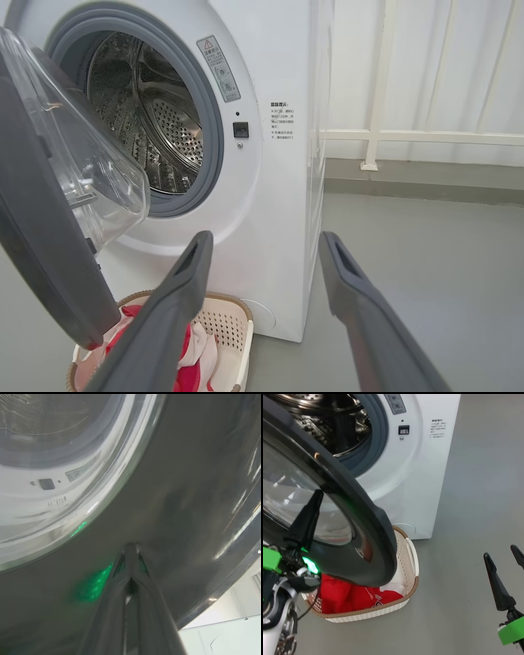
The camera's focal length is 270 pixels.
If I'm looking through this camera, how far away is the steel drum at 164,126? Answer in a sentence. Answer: The camera's distance to the steel drum at 164,126 comes out to 87 centimeters.
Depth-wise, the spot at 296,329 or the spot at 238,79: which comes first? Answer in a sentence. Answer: For the spot at 296,329 versus the spot at 238,79, closer to the camera is the spot at 238,79.
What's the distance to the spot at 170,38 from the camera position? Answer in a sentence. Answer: From the look of it, the spot at 170,38 is 37 centimeters from the camera.
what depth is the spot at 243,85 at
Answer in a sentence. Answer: The distance between the lens and the spot at 243,85 is 37 centimeters.
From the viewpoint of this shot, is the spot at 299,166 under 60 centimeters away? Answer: Yes.
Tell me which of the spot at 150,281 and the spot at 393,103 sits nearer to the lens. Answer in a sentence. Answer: Of the spot at 150,281 and the spot at 393,103, the one in front from the camera's view is the spot at 150,281.
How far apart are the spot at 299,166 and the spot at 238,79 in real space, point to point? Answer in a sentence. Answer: The distance from the spot at 299,166 to the spot at 238,79 is 14 centimeters.
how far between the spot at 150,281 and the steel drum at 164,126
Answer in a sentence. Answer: Going straight from the spot at 150,281 to the steel drum at 164,126 covers 50 centimeters.
